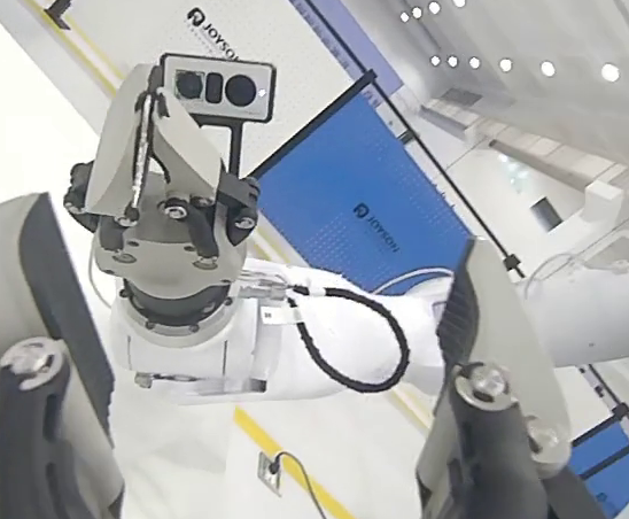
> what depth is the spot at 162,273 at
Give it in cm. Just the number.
27.3
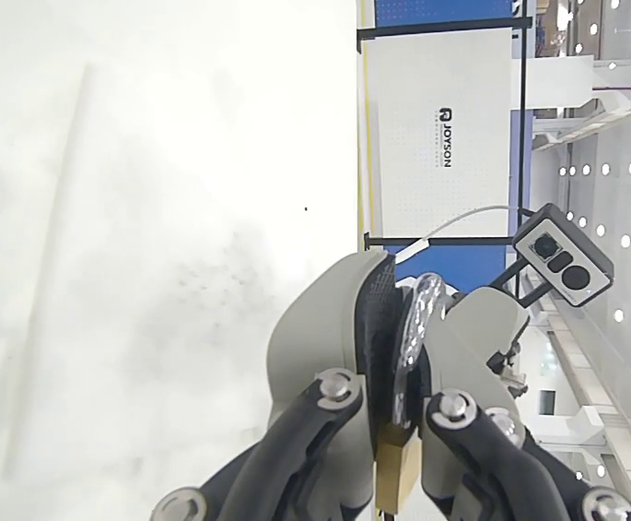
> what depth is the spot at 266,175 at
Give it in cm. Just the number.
42.6
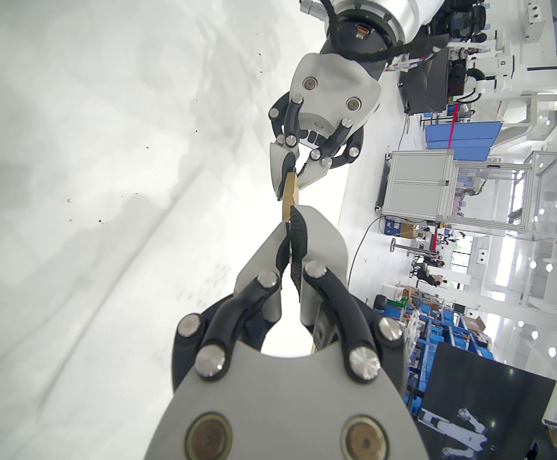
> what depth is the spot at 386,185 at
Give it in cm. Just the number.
324.8
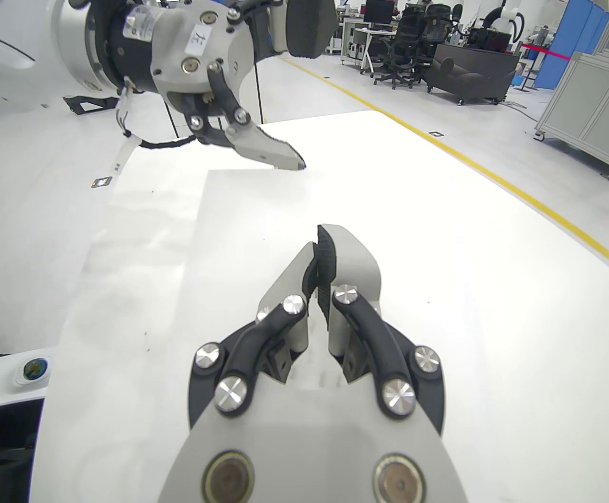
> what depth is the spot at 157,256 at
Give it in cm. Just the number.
26.5
